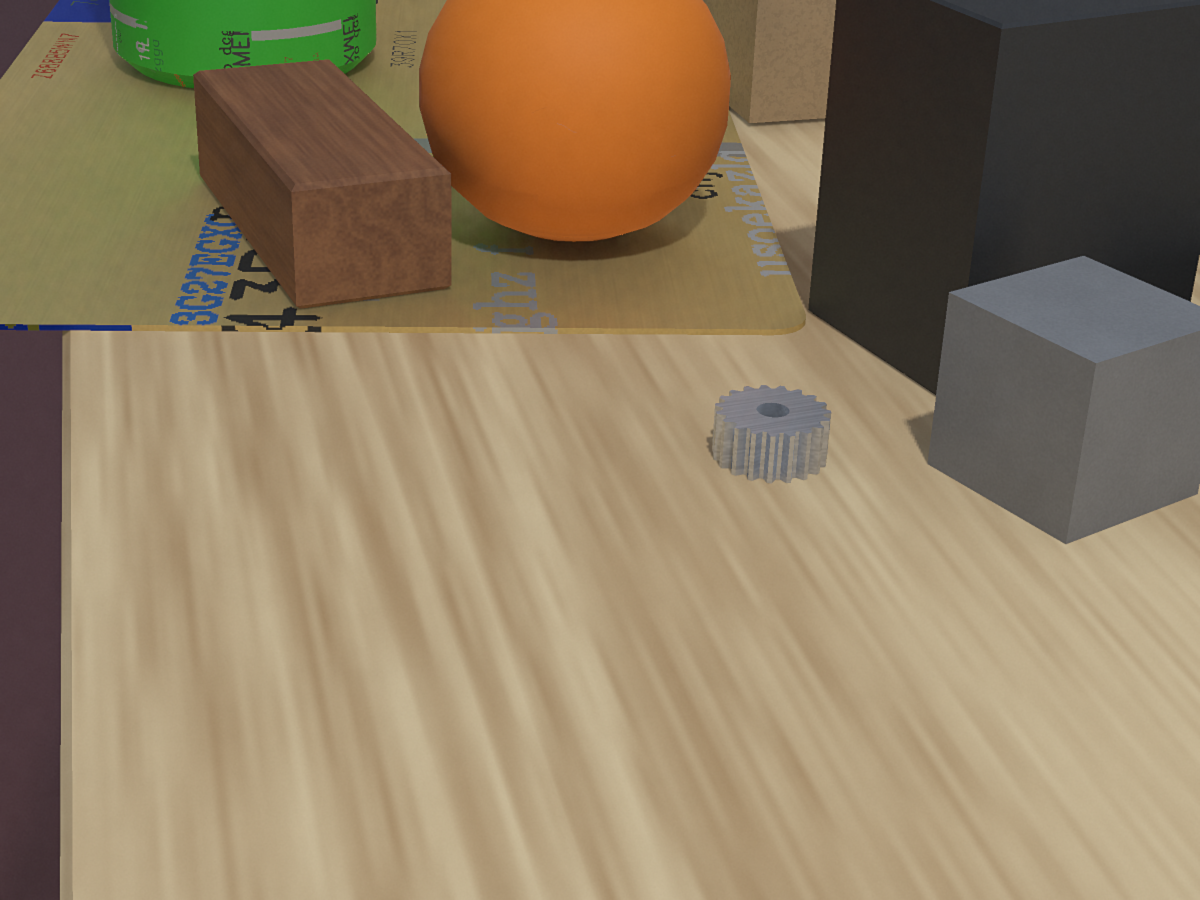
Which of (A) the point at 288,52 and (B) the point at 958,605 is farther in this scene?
(A) the point at 288,52

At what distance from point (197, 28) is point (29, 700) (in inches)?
44.75

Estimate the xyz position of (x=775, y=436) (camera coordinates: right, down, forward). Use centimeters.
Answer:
(3.6, -0.3, 39.4)

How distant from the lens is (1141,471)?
0.385 m

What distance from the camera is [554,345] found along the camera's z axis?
0.456 meters

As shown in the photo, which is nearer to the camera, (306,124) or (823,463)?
(823,463)

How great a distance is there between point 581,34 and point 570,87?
13mm

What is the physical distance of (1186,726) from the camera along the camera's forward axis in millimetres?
327

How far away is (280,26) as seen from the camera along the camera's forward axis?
1.991 ft

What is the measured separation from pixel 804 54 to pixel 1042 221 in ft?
0.647

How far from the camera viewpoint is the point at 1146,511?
0.392m

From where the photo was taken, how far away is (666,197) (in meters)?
0.490

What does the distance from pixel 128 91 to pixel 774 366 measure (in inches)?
10.63

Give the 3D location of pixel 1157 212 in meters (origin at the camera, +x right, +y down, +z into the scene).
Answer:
(0.127, -0.054, 0.438)

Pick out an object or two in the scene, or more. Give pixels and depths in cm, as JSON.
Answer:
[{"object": "gear", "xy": [771, 433], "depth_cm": 39.5}]

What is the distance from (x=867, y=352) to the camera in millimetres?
459

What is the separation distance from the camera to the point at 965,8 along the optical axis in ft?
1.324

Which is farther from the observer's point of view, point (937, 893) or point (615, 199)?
point (615, 199)
